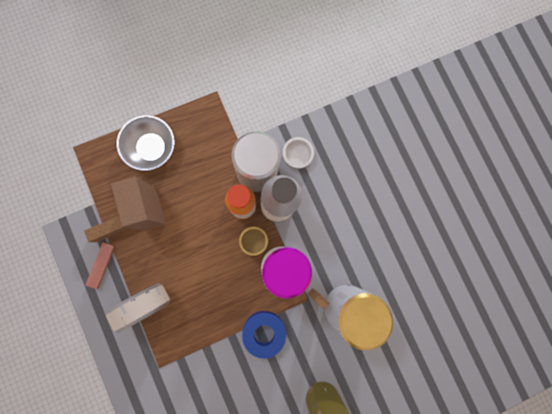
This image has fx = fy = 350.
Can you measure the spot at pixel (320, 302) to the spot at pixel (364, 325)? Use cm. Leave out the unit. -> 6.8
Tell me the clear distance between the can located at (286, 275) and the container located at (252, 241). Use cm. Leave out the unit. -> 0.7
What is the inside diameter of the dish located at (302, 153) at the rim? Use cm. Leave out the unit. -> 4.3
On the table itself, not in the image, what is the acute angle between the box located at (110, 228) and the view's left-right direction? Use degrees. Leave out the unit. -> 24
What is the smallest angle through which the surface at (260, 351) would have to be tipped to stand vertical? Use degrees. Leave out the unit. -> 90
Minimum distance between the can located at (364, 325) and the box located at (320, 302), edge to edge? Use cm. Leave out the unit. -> 0.9
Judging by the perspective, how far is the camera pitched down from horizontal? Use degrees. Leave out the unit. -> 83
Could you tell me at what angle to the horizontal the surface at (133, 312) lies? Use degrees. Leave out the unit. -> 7
